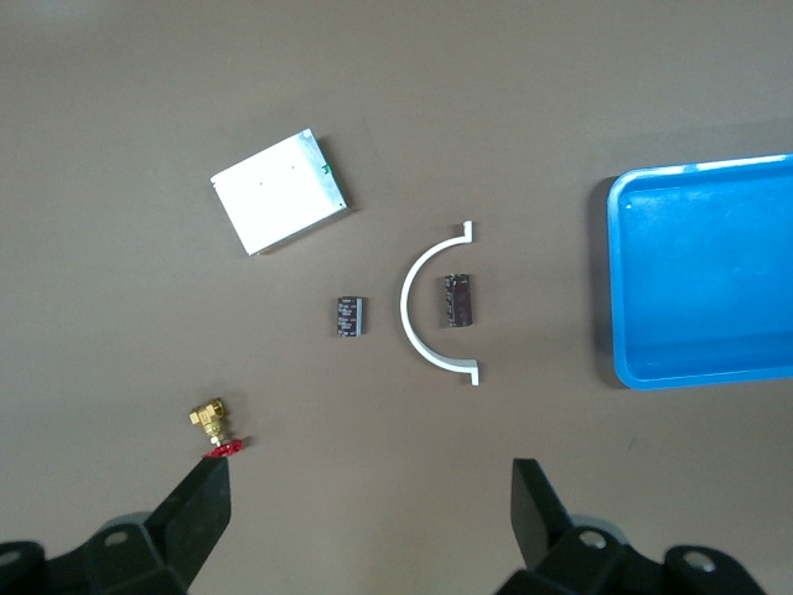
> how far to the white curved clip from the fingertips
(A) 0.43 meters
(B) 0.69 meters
A
